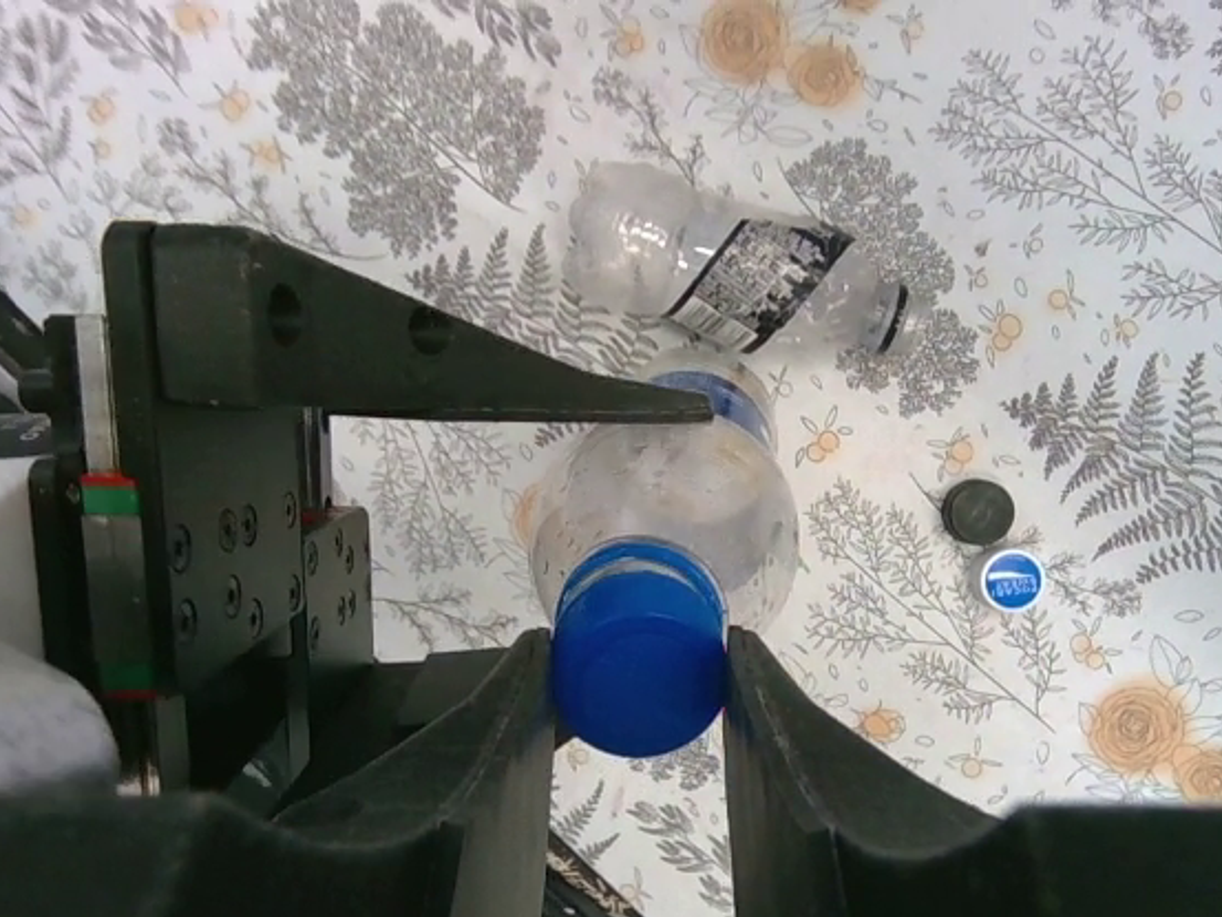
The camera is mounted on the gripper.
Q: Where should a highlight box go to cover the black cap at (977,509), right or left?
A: right
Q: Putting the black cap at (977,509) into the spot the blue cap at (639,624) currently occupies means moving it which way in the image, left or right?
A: left
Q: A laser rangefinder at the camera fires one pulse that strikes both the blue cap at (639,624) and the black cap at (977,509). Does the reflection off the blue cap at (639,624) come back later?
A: no
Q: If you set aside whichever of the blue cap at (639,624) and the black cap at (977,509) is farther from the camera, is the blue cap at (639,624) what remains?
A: yes
